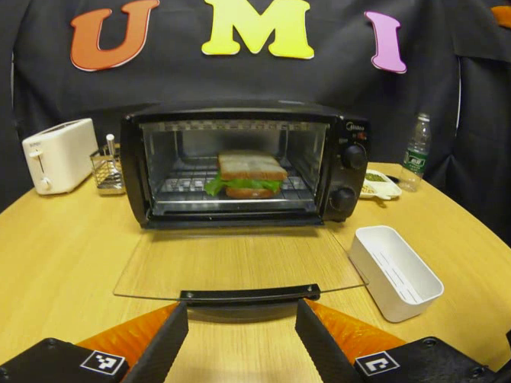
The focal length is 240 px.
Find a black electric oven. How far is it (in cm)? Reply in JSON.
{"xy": [169, 164], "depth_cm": 41.6}
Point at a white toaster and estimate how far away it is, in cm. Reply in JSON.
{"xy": [57, 148], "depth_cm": 37.5}
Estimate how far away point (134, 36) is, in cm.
49.1
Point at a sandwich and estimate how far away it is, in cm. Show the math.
Position in the image: (251, 177)
Edges: (216, 174), (287, 174)
Apparent span = 287 − 216 = 71 px
True span ≈ 9.8 cm
Depth = focal length × true span / apparent span = 240 × 9.8 / 71 = 33.1 cm
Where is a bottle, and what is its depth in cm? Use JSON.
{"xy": [417, 150], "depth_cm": 42.0}
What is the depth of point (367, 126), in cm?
26.7
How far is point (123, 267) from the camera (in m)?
0.265
